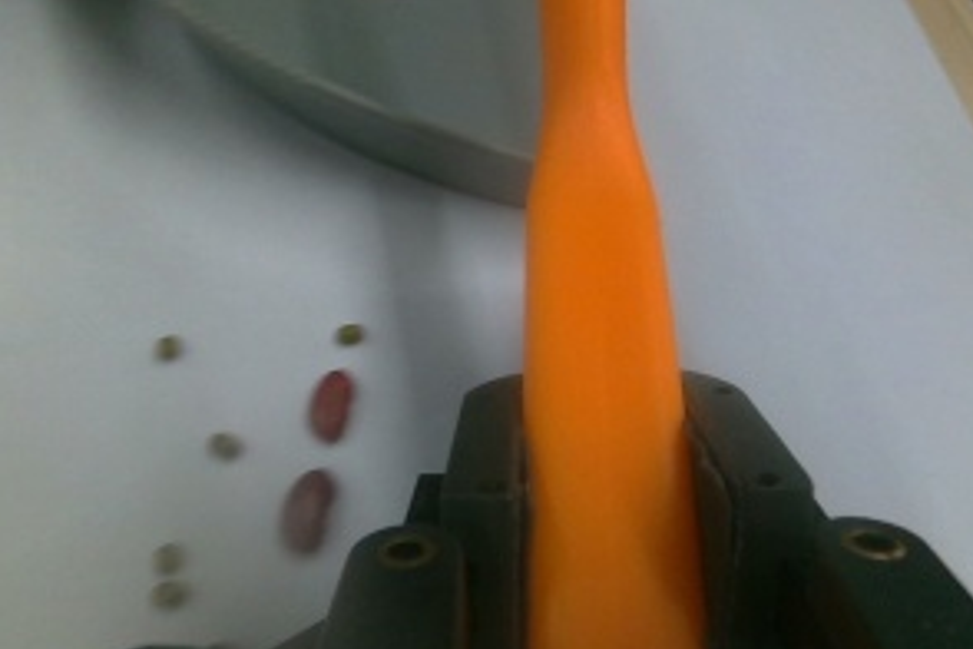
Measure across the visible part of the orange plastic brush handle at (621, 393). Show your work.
True size ≈ 1.9 cm
Edges: (528, 398), (680, 391)
Size in the image = √((680 − 528)² + (398 − 391)²) = 152 px
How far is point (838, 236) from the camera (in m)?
0.23
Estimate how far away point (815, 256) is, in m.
0.22
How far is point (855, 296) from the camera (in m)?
0.22
